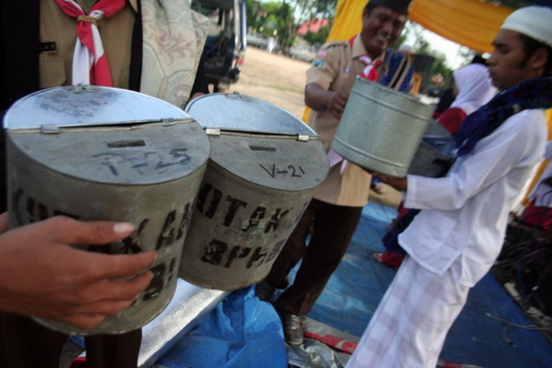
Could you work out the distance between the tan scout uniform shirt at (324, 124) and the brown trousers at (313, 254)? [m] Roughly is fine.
0.6 metres
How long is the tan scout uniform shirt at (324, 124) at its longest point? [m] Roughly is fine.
0.7 metres
